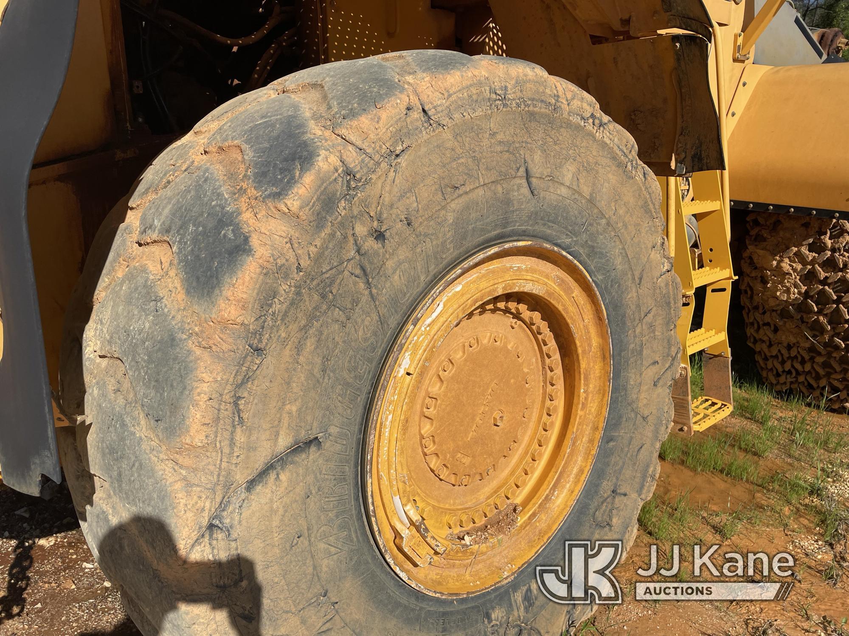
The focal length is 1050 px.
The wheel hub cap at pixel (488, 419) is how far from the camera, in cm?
260.5 centimetres
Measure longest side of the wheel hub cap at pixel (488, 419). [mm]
900 millimetres
